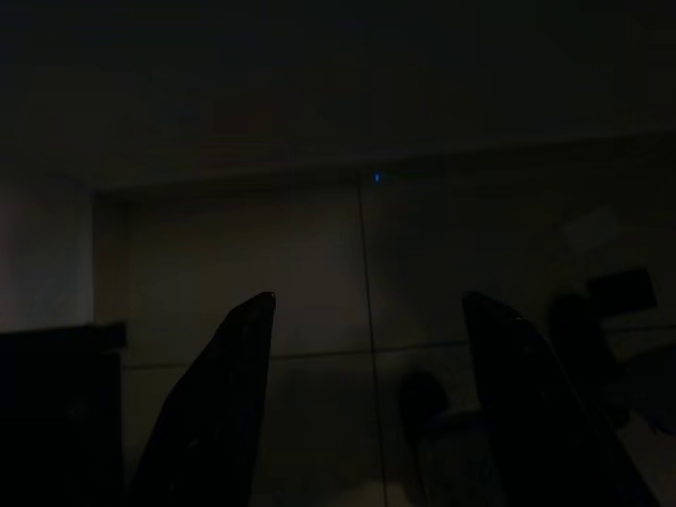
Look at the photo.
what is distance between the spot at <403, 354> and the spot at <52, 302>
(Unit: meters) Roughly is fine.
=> ~0.49 m
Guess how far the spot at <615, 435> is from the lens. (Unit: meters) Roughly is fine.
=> Somewhere near 0.06 m.
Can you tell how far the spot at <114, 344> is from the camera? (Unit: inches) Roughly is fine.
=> Looks like 26 in.
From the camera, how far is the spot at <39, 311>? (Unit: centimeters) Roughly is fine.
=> 54 cm, roughly.
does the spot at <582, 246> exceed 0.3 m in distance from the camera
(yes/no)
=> Yes
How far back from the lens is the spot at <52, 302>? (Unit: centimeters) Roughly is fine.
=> 56 cm, roughly.
